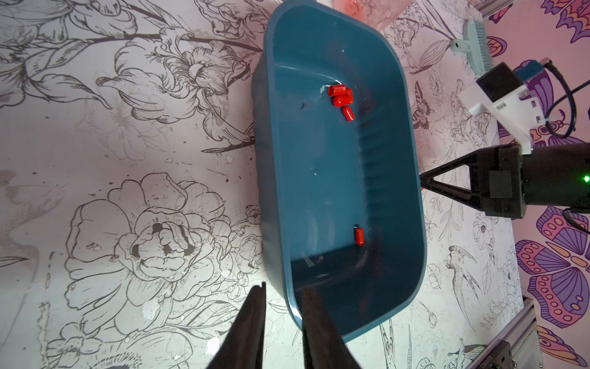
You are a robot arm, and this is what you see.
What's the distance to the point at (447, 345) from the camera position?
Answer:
Roughly 32.2 cm.
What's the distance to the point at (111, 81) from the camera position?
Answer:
Roughly 14.9 cm.
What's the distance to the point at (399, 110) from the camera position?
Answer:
Roughly 21.9 cm.
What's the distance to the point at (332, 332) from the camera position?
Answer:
Roughly 6.6 cm.
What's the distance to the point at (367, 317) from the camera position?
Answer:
Roughly 17.0 cm.
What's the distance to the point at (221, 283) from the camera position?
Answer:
Roughly 17.2 cm.
